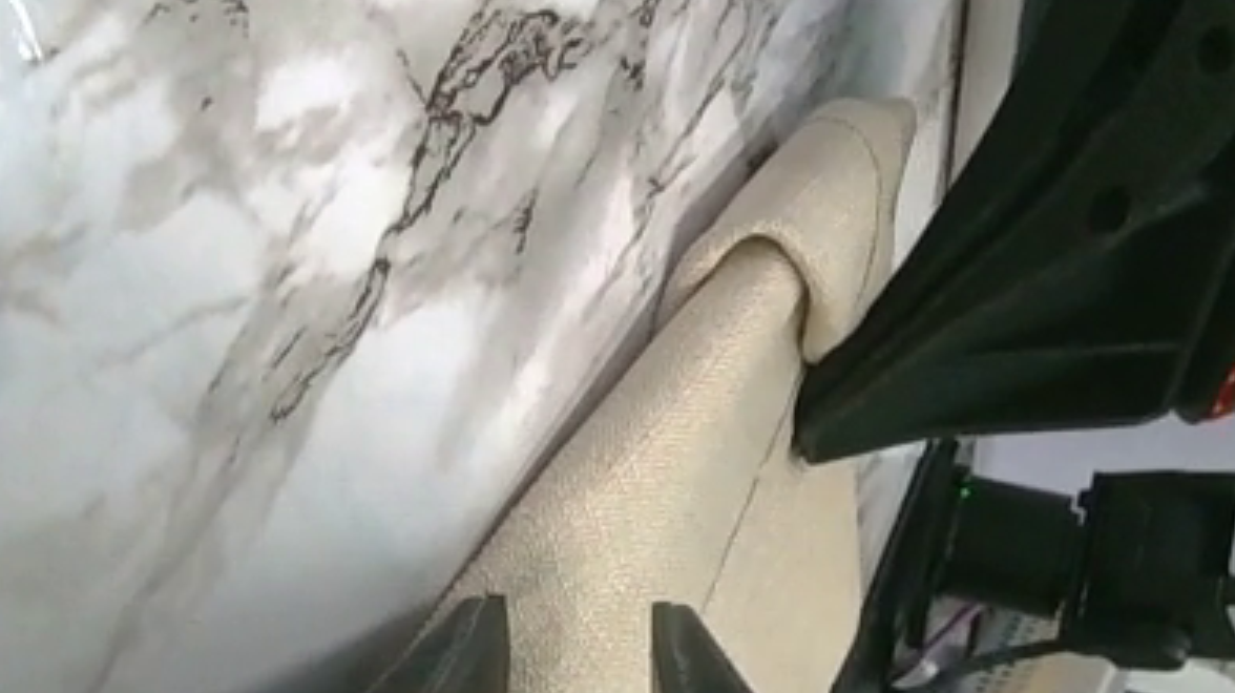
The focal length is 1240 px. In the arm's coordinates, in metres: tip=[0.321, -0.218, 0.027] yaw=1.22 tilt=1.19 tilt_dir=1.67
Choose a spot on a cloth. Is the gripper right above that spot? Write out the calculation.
Cloth: at (682, 502)
Spot straight below the gripper: (506, 611)
Error right in the image ≈ 0.046 m
Error up in the image ≈ -0.006 m (measured parallel to the ground, though from here the point appears above the landing spot)
Image right, in the arm's axes = (cos(yaw), sin(yaw)) = (cos(1.22), sin(1.22)) = (0.344, 0.939)
Image up, in the arm's axes = (-sin(yaw), cos(yaw)) = (-0.939, 0.344)
Move = error right × image right + error up × image up = 0.046 × (0.344, 0.939) + (-0.006) × (-0.939, 0.344) = (0.021, 0.041) m
Goal = tip + move = (0.321, -0.218) + (0.021, 0.041) = (0.342, -0.177) m
Length of the move = √(0.021² + 0.041²) = 0.046 m
Lined up (within 0.02 m)? 0.046 ≥ 0.02, so no
